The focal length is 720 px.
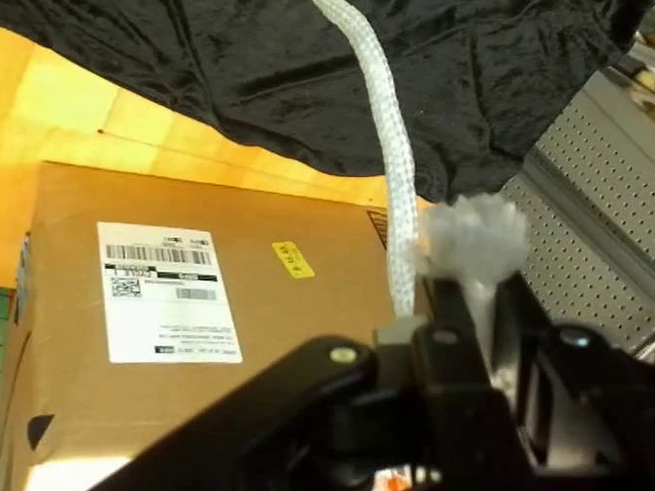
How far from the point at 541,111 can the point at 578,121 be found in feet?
2.455

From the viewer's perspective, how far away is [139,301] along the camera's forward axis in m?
0.579

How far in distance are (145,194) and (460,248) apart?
1.847ft

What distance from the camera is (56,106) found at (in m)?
0.631

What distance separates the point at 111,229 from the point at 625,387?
0.574 m

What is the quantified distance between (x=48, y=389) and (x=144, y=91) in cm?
27.0

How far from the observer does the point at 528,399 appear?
0.138 meters

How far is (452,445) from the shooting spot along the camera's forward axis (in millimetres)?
93

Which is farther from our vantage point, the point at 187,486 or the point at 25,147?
the point at 25,147

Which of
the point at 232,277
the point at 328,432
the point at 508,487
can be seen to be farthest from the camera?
the point at 232,277

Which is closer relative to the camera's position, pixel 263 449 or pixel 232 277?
pixel 263 449

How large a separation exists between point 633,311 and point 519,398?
1.267 meters

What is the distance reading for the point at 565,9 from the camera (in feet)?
2.276

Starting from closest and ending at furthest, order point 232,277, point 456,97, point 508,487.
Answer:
point 508,487 → point 232,277 → point 456,97

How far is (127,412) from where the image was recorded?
1.645 ft

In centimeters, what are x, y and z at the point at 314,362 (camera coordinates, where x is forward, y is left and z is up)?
(11.9, 0.2, -1.9)

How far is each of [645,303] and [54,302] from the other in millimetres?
1051

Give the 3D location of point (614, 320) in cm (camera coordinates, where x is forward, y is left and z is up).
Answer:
(132.6, -52.5, -13.6)

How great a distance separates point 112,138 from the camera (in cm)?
66.9

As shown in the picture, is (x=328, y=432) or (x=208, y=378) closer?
(x=328, y=432)

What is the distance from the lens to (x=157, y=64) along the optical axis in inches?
24.24

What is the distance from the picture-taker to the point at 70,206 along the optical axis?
63.5 cm

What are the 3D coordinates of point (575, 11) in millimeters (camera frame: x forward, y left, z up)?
(699, -245, 232)
